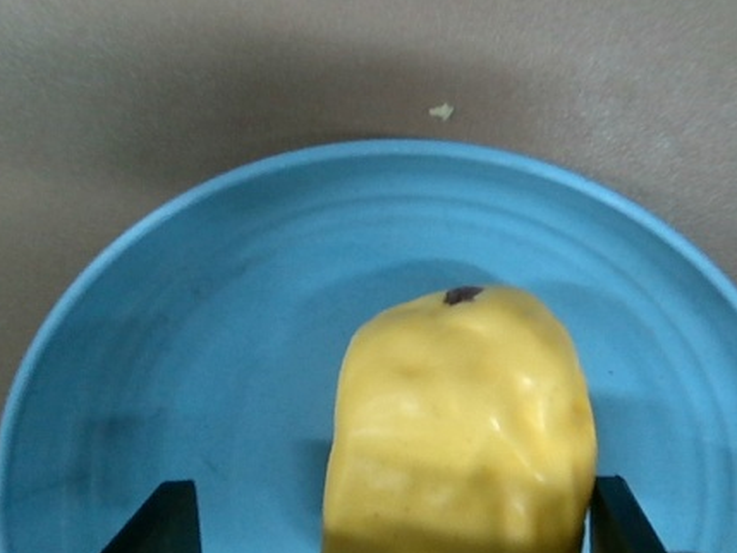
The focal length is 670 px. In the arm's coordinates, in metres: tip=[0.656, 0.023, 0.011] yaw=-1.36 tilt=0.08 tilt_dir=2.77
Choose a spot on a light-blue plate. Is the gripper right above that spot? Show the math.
Light-blue plate: at (184, 359)
Going straight down, the gripper lands at: (395, 491)
Offset right in the image ~ -0.052 m
Offset up in the image ~ 0.033 m
Image right, in the arm's axes = (cos(yaw), sin(yaw)) = (cos(-1.36), sin(-1.36)) = (0.209, -0.978)
Image up, in the arm's axes = (-sin(yaw), cos(yaw)) = (0.978, 0.209)
Move = offset right * image right + offset up * image up = -0.052 * (0.209, -0.978) + 0.033 * (0.978, 0.209) = (0.021, 0.058) m
Target = tip + move = (0.656, 0.023) + (0.021, 0.058) = (0.677, 0.081) m
Distance to move = sqrt(0.021**2 + 0.058**2) = 0.062 m
Lined up (within 0.02 m)? 0.062 >= 0.02, so no
